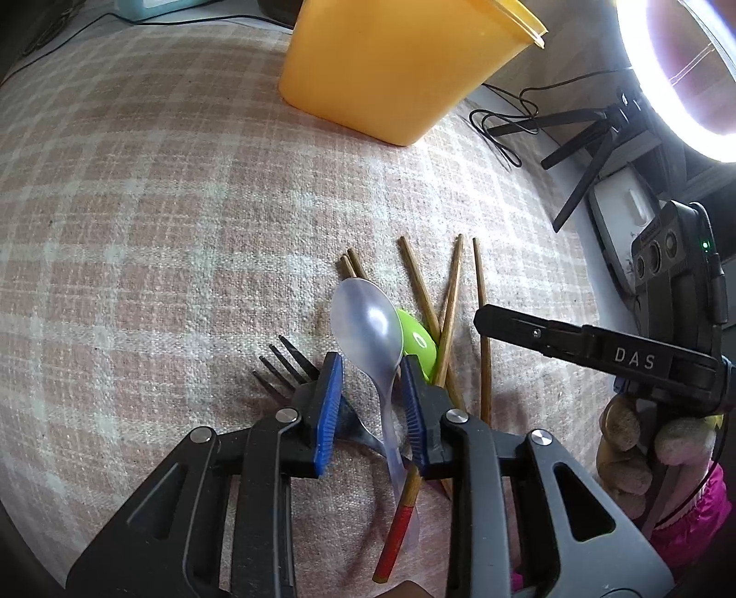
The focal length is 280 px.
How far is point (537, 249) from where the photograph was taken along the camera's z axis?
0.26 metres

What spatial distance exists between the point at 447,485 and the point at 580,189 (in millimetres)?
337

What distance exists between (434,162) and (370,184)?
0.250 feet

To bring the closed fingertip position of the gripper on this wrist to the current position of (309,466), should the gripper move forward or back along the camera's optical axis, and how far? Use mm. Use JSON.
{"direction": "back", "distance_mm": 66}

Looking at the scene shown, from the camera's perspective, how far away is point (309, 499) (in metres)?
0.10

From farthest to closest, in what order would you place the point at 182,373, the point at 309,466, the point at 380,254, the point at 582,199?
the point at 582,199 → the point at 380,254 → the point at 182,373 → the point at 309,466

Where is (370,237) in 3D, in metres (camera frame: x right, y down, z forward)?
(0.001, -0.031, 0.160)

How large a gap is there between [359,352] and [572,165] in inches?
27.62

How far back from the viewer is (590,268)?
338mm

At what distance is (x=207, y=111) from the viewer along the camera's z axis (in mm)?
133

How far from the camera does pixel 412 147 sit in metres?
0.21

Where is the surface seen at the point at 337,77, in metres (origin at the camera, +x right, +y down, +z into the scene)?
(-0.019, -0.131, 0.136)

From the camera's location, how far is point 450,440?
0.233 ft

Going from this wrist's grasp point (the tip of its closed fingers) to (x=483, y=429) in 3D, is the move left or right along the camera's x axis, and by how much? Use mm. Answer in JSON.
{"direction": "right", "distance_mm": 33}

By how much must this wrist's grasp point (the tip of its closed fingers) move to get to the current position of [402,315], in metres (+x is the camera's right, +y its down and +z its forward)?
(0.017, -0.022, 0.017)

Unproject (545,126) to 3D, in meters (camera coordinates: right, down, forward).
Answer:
(0.212, -0.198, 0.249)

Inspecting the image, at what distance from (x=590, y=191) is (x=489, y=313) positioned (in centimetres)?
56.3

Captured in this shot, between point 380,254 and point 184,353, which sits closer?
point 184,353

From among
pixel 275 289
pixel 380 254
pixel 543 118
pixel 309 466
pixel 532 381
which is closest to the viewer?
pixel 309 466

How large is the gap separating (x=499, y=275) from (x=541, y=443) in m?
0.17

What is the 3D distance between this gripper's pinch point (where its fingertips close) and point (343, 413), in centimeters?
2.6

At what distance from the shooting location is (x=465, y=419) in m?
0.07

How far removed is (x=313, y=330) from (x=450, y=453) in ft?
0.28

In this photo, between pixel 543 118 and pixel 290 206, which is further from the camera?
pixel 543 118

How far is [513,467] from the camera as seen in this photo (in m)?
0.06

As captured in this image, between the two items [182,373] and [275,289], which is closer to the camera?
[182,373]

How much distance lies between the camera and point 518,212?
0.26m
